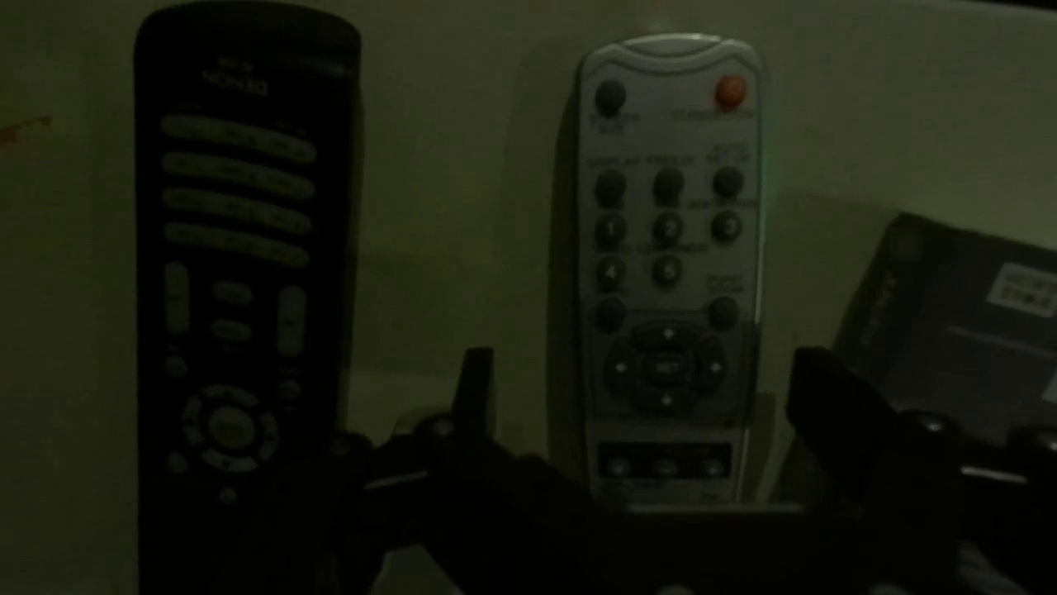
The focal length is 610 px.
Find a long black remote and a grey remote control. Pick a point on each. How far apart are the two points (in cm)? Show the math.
Long black remote: at (248, 64), depth ≈ 12.9 cm
Grey remote control: at (670, 192), depth ≈ 13.5 cm
Gap in the image plane ≈ 9.5 cm
Depth gap = 13.5 − 12.9 = 0.6 cm
Distance = √(gap in the image plane² + depth gap²) = √(9.5² + 0.6²) = 9.5 cm
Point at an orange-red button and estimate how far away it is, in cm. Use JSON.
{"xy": [732, 83], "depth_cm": 13.1}
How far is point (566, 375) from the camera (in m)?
0.160
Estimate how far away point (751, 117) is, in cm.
13.3
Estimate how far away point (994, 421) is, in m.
0.139
